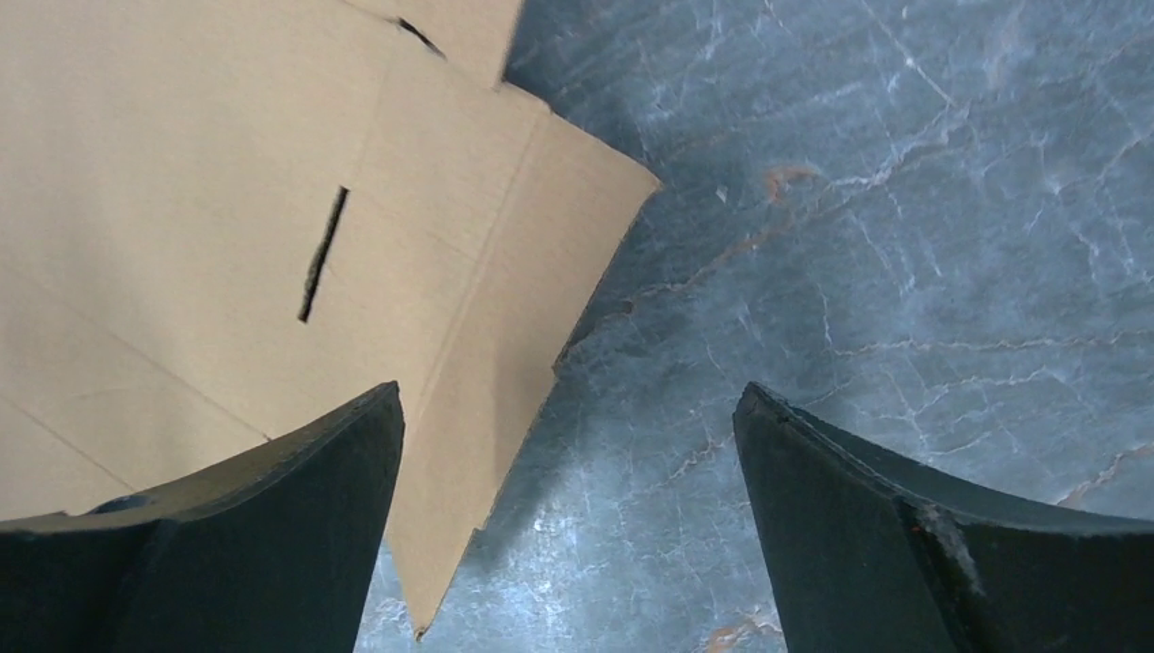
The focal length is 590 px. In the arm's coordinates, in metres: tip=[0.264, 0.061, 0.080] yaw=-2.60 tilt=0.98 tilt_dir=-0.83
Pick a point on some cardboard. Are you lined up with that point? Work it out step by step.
Cardboard: at (198, 114)
Going straight down, the gripper lands at: (624, 385)
Gap right in the image: about -0.186 m
Gap up in the image: about 0.119 m
Image right, in the arm's axes = (cos(yaw), sin(yaw)) = (cos(-2.60), sin(-2.60)) = (-0.857, -0.516)
Image up, in the arm's axes = (-sin(yaw), cos(yaw)) = (0.516, -0.857)
Move = gap right * image right + gap up * image up = -0.186 * (-0.857, -0.516) + 0.119 * (0.516, -0.857) = (0.221, -0.006) m
Target = tip + move = (0.264, 0.061) + (0.221, -0.006) = (0.485, 0.055) m
Length of the move = sqrt(0.221^2 + (-0.006)^2) = 0.221 m
Lined up (within 0.02 m)? 0.221 >= 0.02, so no
